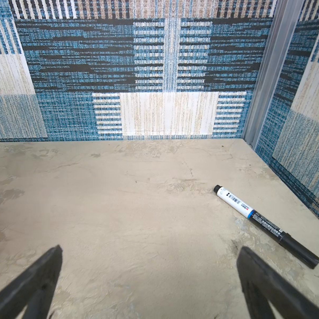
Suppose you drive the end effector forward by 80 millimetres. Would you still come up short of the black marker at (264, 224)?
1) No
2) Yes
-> 2) Yes
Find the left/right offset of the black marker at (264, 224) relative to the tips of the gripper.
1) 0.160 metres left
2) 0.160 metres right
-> 2) 0.160 metres right
